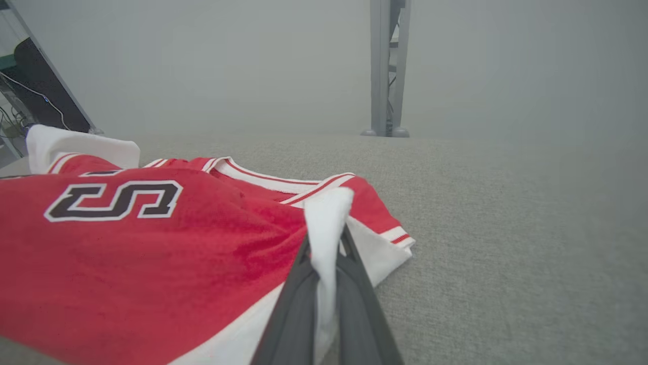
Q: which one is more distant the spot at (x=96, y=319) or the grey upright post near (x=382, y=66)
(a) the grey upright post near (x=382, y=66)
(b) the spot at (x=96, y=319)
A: a
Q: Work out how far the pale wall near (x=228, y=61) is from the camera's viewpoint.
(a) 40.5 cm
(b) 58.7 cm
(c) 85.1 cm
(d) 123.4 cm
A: b
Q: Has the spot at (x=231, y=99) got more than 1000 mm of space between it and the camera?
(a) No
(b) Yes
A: a
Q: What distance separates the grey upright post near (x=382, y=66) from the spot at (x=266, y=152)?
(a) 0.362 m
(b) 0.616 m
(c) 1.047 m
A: a
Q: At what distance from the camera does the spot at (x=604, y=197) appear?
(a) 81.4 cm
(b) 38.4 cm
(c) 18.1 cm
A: c
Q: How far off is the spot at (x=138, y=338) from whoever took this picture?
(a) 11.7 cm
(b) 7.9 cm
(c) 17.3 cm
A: a
